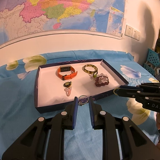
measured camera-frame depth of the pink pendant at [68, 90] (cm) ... 22.3
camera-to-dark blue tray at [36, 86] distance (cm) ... 19.5
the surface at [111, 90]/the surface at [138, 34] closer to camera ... surface at [111, 90]
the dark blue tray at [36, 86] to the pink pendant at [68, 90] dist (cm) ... 9.6
